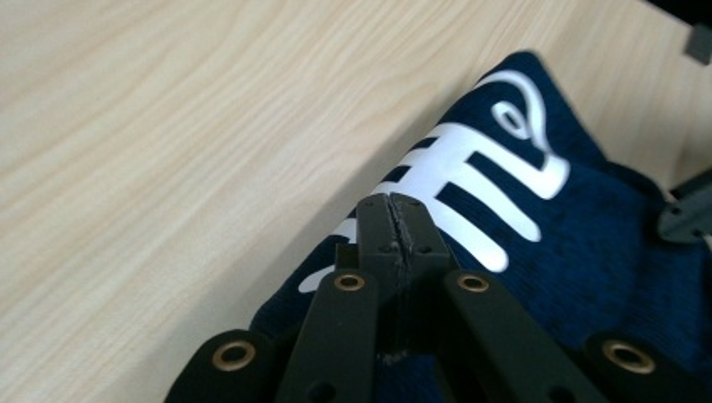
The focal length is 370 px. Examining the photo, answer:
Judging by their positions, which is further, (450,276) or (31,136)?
(31,136)

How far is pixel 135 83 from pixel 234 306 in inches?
5.38

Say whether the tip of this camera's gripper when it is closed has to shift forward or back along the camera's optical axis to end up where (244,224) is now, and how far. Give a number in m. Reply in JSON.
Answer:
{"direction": "forward", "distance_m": 0.066}

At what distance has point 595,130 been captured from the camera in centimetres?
24.5

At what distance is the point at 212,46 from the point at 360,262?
197 millimetres

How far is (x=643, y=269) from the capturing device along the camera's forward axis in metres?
0.183

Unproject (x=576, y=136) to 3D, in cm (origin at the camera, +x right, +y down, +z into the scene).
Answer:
(12.6, -3.7, 20.7)

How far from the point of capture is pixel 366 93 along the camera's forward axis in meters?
0.226

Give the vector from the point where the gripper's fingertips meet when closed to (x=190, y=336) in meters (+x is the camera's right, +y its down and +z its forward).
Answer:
(-0.081, 0.050, 0.042)

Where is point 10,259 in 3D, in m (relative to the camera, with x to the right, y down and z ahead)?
(-0.149, 0.025, 0.156)

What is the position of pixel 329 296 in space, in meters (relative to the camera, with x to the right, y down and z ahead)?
(-0.005, 0.017, 0.067)

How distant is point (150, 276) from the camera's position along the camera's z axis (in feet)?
0.533

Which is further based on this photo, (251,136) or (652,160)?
(652,160)

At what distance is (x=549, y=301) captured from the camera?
0.509 feet

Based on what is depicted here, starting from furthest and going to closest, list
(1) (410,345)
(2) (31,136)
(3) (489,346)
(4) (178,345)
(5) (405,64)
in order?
(5) (405,64)
(2) (31,136)
(4) (178,345)
(1) (410,345)
(3) (489,346)

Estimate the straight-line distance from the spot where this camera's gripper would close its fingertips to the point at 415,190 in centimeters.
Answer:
4.8

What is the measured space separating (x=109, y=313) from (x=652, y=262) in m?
0.259

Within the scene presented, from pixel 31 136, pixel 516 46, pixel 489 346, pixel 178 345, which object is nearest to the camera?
pixel 489 346

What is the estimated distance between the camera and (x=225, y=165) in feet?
0.623

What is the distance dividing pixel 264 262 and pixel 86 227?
82mm

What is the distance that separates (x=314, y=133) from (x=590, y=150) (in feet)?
0.528

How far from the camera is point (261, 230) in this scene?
17.9cm

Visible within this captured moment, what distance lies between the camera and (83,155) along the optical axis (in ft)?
0.588

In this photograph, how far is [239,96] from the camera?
0.683ft

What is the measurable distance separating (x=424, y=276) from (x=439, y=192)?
0.084m

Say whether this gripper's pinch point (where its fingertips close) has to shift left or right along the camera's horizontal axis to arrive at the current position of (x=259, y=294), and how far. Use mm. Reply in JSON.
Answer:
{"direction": "left", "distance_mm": 54}

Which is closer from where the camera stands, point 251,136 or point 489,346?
point 489,346
